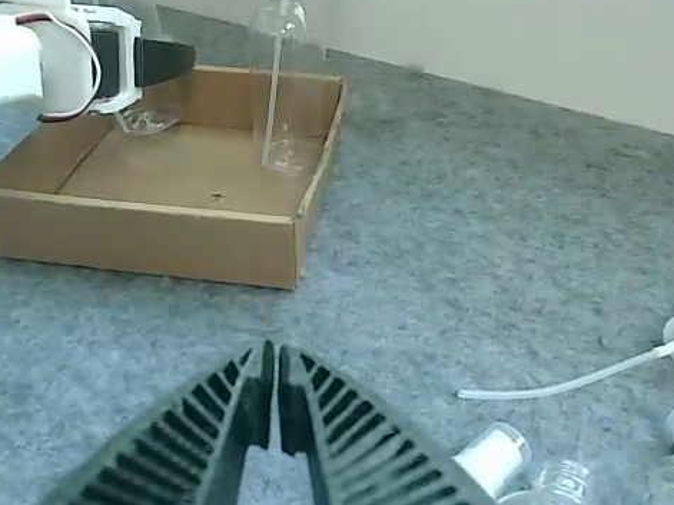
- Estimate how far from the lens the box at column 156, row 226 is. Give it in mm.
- Its depth is about 286 mm.
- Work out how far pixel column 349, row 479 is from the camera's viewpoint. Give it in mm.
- Somewhere near 92 mm.
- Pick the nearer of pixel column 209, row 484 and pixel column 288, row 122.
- That would be pixel column 209, row 484.
